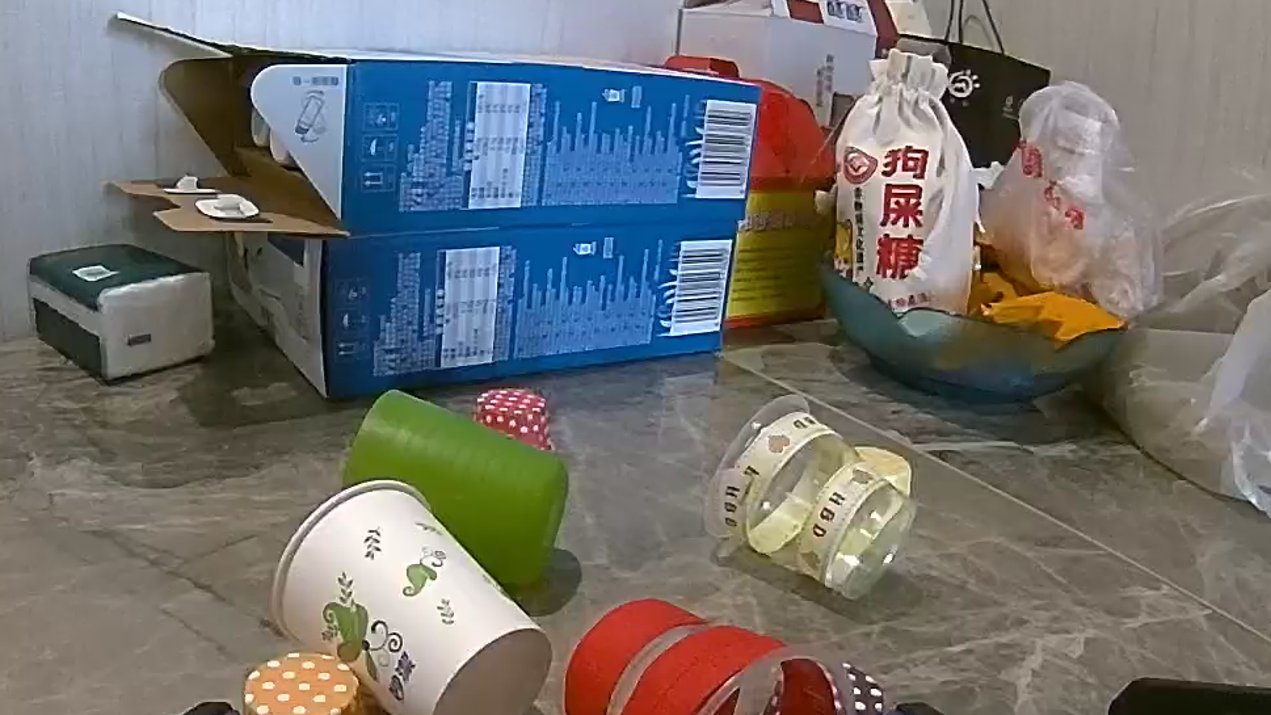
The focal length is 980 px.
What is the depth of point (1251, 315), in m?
0.579
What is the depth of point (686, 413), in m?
0.606
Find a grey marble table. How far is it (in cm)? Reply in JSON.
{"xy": [37, 504], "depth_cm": 44.5}
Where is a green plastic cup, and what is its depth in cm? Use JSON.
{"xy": [464, 482], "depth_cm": 38.4}
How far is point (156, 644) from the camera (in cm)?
35.7
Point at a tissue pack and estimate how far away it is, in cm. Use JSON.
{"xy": [121, 312], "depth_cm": 57.9}
